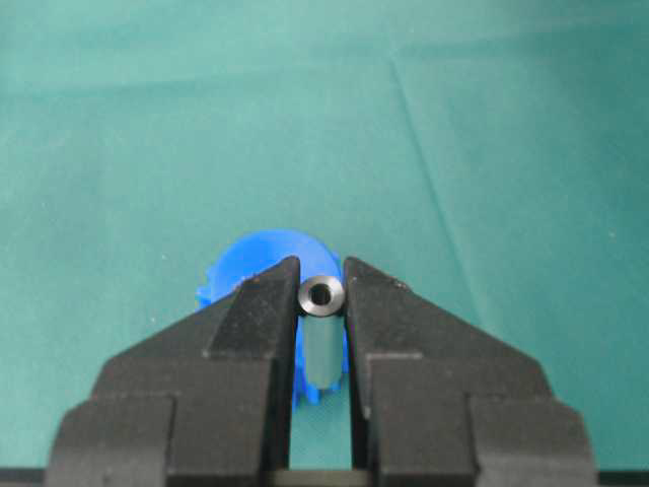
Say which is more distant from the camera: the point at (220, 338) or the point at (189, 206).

The point at (189, 206).

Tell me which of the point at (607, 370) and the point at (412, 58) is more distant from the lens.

The point at (412, 58).

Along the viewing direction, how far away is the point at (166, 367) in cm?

9.1 centimetres.

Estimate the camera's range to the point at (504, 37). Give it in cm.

37.9 centimetres.

